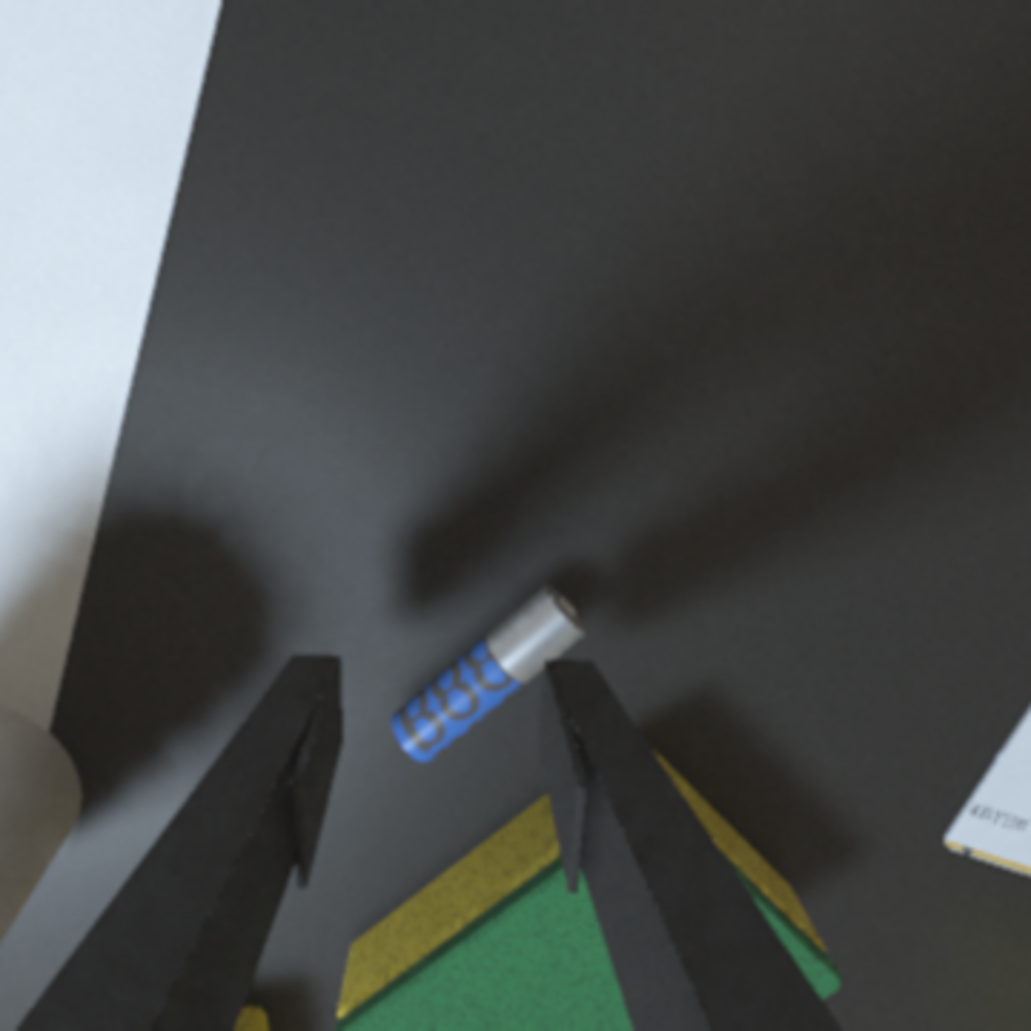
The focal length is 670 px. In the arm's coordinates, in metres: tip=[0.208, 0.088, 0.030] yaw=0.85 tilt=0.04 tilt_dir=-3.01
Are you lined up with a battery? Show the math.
Battery: pixel (488, 674)
Spot straight below the gripper: (446, 638)
Gap right in the image ≈ 0.010 m
Gap up in the image ≈ -0.002 m
Image right, in the arm's axes = (cos(yaw), sin(yaw)) = (cos(0.85), sin(0.85)) = (0.660, 0.751)
Image up, in the arm's axes = (-sin(yaw), cos(yaw)) = (-0.751, 0.660)
Move = gap right · image right + gap up · image up = 0.010 · (0.660, 0.751) + (-0.002) · (-0.751, 0.660) = (0.008, 0.006) m
New position = tip + move = (0.208, 0.088) + (0.008, 0.006) = (0.216, 0.094) m
Distance to move = √(0.008² + 0.006²) = 0.010 m
Lined up (within 0.02 m)? 0.010 < 0.02, so yes
